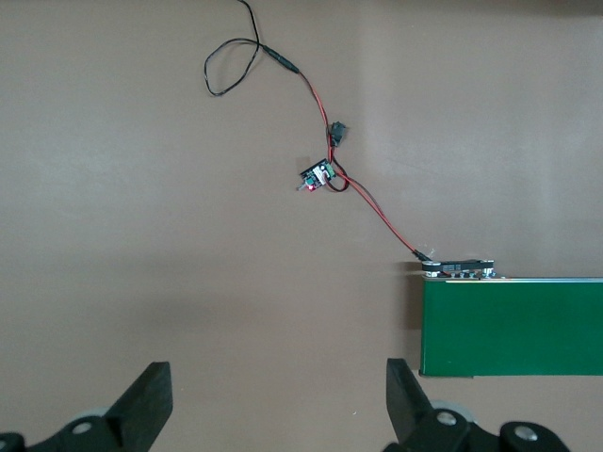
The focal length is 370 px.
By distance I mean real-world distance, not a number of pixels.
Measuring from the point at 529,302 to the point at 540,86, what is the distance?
0.354 m

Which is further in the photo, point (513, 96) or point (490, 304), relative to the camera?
point (513, 96)

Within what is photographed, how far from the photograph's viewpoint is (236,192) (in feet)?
1.994

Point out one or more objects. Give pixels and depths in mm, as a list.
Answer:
- long dark-green conveyor belt (518,325): 556 mm
- small circuit board (317,177): 597 mm

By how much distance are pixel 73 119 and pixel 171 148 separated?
0.168m

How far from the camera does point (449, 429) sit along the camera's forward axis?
9.9 cm

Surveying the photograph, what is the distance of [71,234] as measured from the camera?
0.611 meters

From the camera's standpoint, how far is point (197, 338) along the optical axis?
2.057ft

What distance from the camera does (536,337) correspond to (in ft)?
1.828

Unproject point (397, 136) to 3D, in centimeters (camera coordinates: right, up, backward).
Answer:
(15.3, 15.5, -60.1)

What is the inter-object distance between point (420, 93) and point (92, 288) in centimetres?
64.0

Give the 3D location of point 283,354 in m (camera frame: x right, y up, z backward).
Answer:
(-0.037, -0.215, -0.630)

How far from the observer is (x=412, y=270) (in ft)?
2.032

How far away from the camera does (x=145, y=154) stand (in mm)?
601

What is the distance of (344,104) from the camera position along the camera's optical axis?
0.597 meters

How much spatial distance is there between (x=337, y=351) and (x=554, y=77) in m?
0.582
